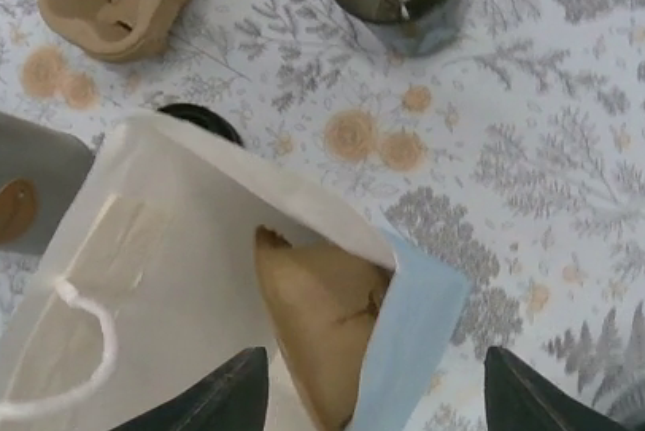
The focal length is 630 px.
- distance gripper fingertips→the black lid at (208, 115) (mm)? Leave out the unit.
= 356
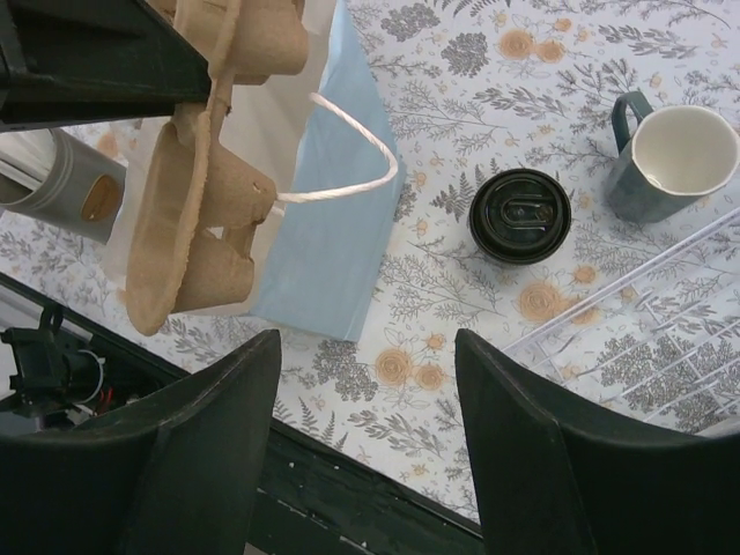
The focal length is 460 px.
- distance gripper fingertips→the grey handled mug at (679, 156) (mm)? Leave out the unit.
= 391
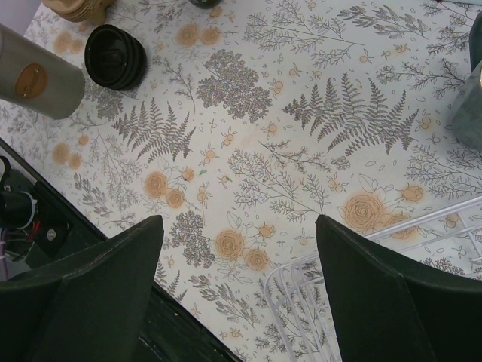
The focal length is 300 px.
- distance gripper fingertips→the grey handled mug at (468, 103) (mm)? Leave out the unit.
= 243
